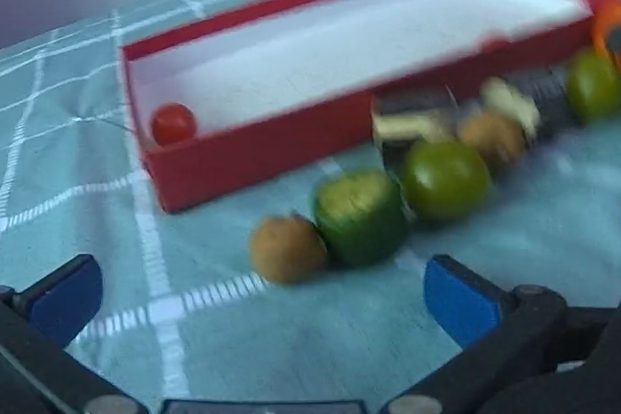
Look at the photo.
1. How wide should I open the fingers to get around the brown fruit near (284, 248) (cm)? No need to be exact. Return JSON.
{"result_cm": 3}
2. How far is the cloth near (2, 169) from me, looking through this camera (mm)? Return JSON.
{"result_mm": 324}
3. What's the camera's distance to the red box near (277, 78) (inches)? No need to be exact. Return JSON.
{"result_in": 14}
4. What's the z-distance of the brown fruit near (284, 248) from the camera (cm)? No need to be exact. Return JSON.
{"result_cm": 18}
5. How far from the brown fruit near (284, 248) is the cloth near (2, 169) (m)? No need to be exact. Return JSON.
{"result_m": 0.24}
